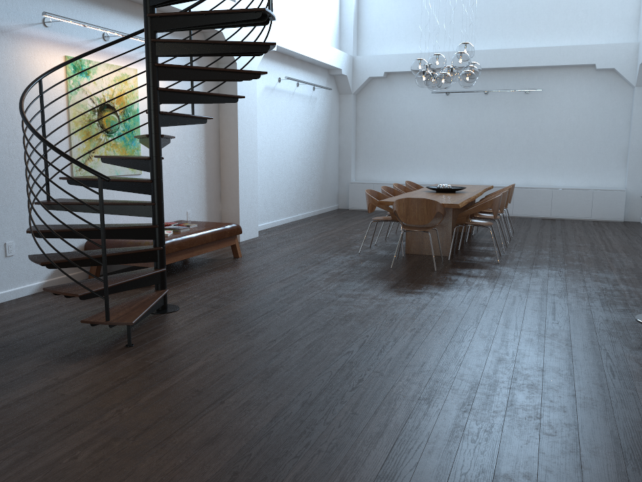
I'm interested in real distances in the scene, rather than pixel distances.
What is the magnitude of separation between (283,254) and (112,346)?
379cm

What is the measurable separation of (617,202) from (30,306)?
1042cm

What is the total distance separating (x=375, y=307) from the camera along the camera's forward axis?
5298 mm

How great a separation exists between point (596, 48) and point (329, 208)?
6.11 meters

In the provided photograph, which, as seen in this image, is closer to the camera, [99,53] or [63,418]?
[63,418]

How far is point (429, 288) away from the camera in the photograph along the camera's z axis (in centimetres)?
602

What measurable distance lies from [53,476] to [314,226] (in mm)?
8247

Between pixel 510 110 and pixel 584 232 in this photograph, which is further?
pixel 510 110

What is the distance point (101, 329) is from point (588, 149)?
10.5 meters

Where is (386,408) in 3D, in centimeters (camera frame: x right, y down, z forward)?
(35, 91, 323)

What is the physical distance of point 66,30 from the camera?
593cm

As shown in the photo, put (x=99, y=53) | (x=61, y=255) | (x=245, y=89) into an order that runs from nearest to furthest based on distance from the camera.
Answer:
(x=61, y=255), (x=99, y=53), (x=245, y=89)

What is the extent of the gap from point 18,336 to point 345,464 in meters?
2.96

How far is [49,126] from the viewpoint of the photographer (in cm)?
580

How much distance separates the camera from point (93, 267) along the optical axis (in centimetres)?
634

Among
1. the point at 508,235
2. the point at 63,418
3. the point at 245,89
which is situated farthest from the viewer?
the point at 508,235

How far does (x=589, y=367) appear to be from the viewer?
3.86 metres

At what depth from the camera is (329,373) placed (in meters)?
3.74

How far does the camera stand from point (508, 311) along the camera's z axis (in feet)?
17.0

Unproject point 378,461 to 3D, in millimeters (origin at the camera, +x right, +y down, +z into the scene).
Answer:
(259, 991, 2689)

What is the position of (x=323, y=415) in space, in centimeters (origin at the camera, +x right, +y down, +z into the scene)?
(1, 92, 314)

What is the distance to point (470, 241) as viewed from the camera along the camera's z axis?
905 centimetres

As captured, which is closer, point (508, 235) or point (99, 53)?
point (99, 53)
